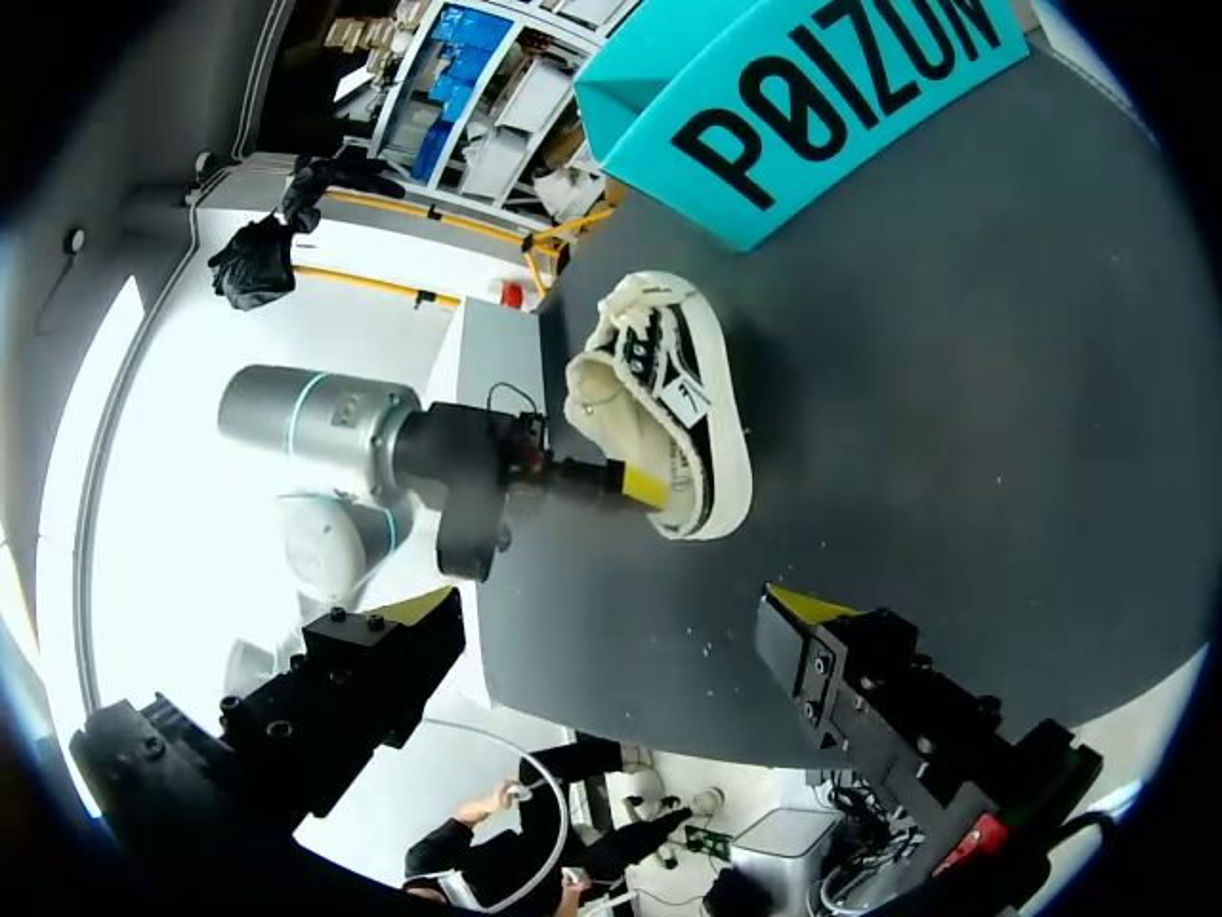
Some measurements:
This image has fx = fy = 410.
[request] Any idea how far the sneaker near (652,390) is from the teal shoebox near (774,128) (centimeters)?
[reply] The distance is about 21.4 centimeters.
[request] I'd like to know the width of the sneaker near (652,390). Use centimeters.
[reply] I'd estimate 12.3 centimeters.
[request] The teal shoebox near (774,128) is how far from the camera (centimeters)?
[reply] Somewhere near 19.2 centimeters.
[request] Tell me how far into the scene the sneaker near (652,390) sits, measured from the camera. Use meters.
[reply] Around 0.277 meters.
